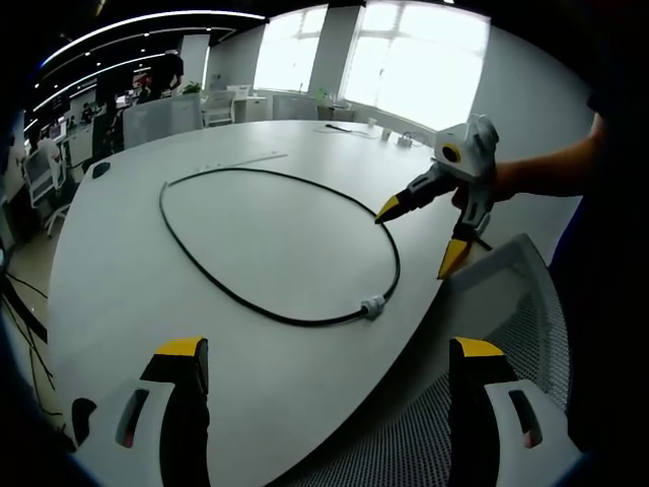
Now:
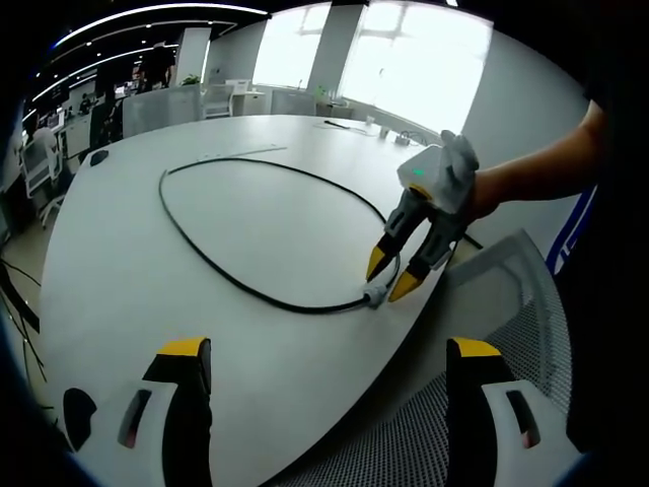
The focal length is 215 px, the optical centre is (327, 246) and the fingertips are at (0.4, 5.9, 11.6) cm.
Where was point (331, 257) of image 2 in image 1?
[330, 268]
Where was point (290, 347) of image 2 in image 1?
[288, 359]
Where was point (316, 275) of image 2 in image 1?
[315, 287]
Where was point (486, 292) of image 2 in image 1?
[489, 299]
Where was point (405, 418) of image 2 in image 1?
[408, 420]
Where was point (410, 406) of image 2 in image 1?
[414, 408]
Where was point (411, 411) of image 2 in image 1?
[415, 413]
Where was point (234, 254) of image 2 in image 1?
[233, 267]
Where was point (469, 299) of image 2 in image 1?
[471, 306]
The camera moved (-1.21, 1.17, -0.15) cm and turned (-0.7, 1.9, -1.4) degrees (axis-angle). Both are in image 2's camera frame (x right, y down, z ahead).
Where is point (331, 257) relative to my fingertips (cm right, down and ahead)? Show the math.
In image 1: (330, 268)
Lens distortion: small
With the camera's turn undone = (330, 268) rotated by (0.7, -1.9, 1.4) degrees = (322, 265)
Shift in x = 322 - 331 = -9 px, too small to triangulate
Depth by eye ≈ 31.8 cm
Right of the camera ≈ 0.5 cm
Down from the camera ≈ 1.5 cm
Offset = (right, down, depth) - fingertips = (0.5, 1.5, 31.8) - (0.4, 5.9, 11.6) = (0.1, -4.4, 20.2) cm
Would the fingertips close on that exact spot? no
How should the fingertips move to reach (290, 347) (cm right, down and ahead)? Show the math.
In image 1: (288, 359)
Lens distortion: too large to triangulate
Depth by eye ≈ 20.3 cm
Right of the camera ≈ -3.9 cm
Down from the camera ≈ 10.4 cm
Offset = (right, down, depth) - fingertips = (-3.9, 10.4, 20.3) - (0.4, 5.9, 11.6) = (-4.3, 4.5, 8.7) cm
Would the fingertips close on that exact spot? no
